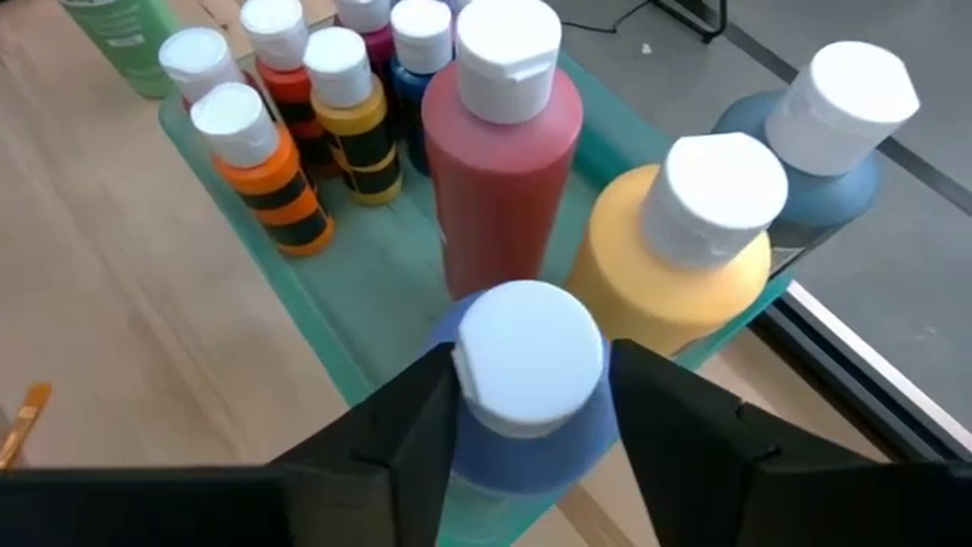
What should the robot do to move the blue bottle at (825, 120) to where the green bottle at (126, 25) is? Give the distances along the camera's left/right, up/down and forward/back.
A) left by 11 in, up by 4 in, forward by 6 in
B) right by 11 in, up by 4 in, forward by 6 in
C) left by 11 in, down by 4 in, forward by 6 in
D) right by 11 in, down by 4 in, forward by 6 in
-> A
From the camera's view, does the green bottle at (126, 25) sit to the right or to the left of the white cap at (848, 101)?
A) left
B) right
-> A
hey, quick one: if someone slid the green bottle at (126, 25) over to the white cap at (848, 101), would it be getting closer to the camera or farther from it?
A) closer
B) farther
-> A
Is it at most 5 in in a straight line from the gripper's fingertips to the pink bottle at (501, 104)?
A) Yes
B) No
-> A
